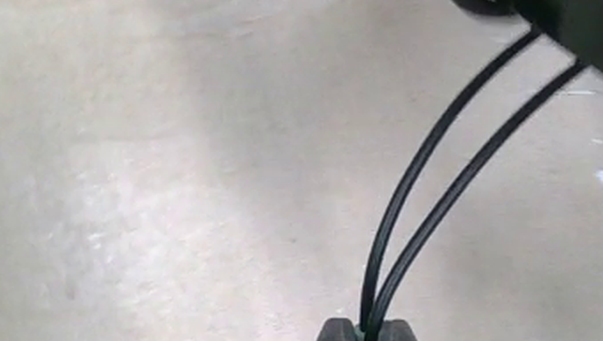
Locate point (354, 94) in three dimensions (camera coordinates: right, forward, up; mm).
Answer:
(17, 243, 23)

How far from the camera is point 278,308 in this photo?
23.3 cm

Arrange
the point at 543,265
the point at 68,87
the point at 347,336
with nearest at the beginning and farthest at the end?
the point at 347,336 → the point at 543,265 → the point at 68,87

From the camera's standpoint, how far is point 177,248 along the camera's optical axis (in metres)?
0.241

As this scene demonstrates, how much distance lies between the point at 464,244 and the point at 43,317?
132 millimetres

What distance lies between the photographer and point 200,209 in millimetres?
243

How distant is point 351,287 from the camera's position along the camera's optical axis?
23.1 cm

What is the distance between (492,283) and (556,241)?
2.3cm

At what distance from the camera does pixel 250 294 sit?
23.5 centimetres

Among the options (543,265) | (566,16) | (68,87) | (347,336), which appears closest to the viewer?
(566,16)

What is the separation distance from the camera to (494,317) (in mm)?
223

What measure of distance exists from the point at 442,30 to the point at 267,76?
2.23 inches

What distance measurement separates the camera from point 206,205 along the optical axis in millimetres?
242

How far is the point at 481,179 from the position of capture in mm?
232

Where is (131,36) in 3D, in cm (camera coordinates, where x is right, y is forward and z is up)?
(-5.3, 25.7, 4.2)

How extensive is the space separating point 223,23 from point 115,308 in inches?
3.76

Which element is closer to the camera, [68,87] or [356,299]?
[356,299]

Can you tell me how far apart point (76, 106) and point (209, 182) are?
1.96 inches

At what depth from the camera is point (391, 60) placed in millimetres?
243

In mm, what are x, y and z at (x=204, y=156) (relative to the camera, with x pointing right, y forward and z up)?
(-30, 246, 4)

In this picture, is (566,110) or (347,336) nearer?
(347,336)

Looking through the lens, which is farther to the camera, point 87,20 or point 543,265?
point 87,20

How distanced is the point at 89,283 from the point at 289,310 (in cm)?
6.3
